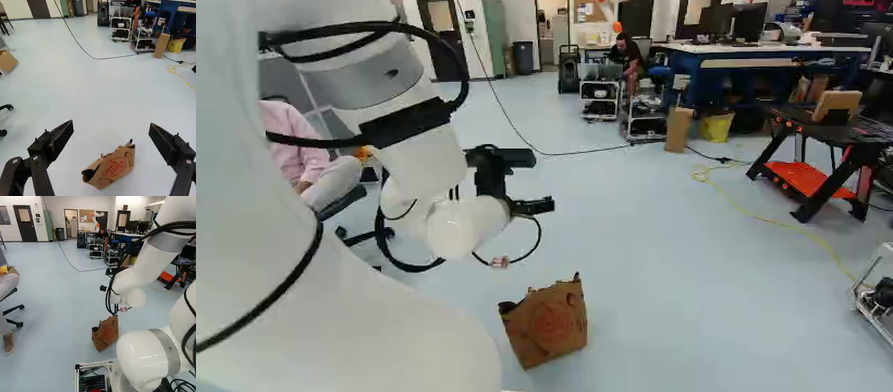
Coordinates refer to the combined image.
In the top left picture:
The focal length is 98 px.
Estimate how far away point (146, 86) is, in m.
1.548
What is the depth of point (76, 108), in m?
1.236
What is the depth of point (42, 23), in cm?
453.1
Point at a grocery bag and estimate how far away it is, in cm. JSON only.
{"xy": [116, 165], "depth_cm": 66.5}
